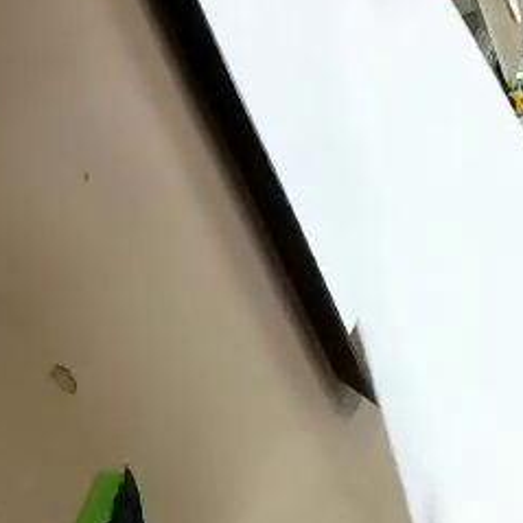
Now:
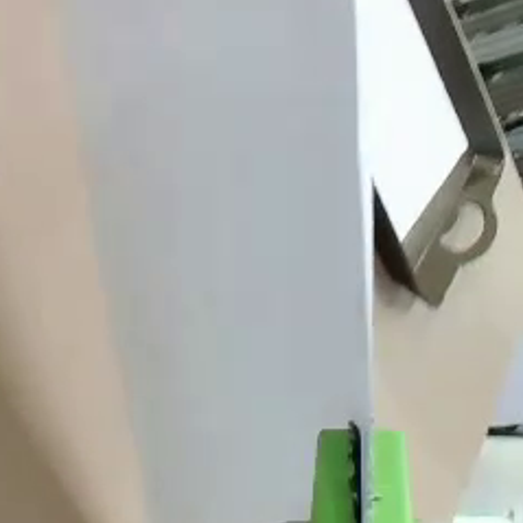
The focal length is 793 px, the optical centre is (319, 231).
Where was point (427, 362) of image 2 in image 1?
[374, 459]
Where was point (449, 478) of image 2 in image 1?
out of view
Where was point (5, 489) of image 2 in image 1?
out of view
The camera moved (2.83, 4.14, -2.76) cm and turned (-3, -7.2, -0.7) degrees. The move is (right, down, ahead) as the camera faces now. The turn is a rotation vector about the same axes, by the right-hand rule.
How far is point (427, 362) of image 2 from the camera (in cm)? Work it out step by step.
In image 1: (374, 459)
Lens distortion: too large to triangulate
Depth by eye ≈ 61.2 cm
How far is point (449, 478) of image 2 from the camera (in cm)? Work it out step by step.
In image 1: out of view, so can't triangulate
Depth by eye ≈ 60.7 cm
